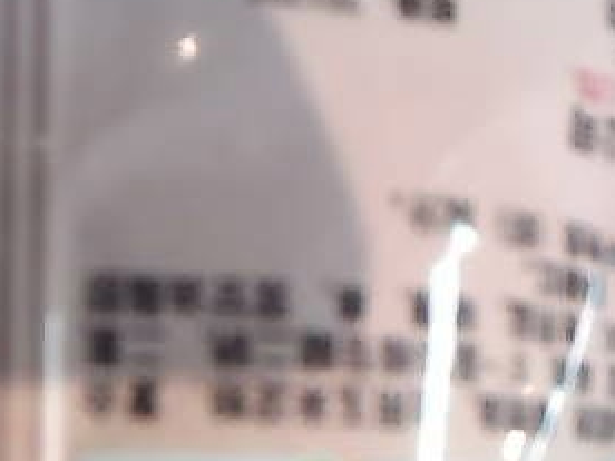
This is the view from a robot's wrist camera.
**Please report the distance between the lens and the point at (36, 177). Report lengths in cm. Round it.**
about 5 centimetres

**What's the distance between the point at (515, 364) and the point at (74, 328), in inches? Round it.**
about 1 inch

